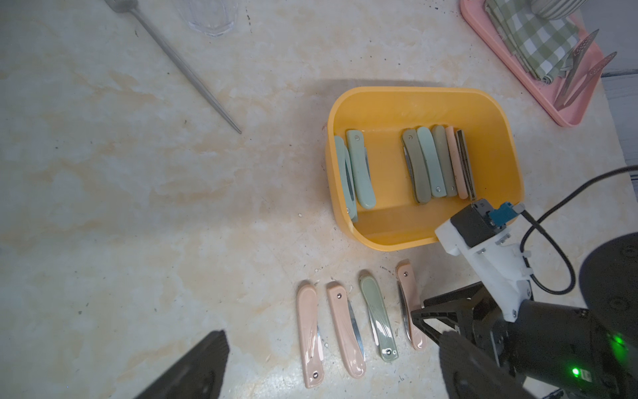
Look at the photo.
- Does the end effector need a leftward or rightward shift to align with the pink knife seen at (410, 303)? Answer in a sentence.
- With respect to the fingers, the pink knife seen at (410, 303) is located on the right.
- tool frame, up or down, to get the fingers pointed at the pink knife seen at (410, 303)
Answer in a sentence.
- In the tool frame, pointing straight at the pink knife seen at (410, 303) requires the gripper to move down.
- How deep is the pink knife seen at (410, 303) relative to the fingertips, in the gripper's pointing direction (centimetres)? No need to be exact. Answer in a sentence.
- The approach-axis offset between the TCP and the pink knife seen at (410, 303) is 13 cm.
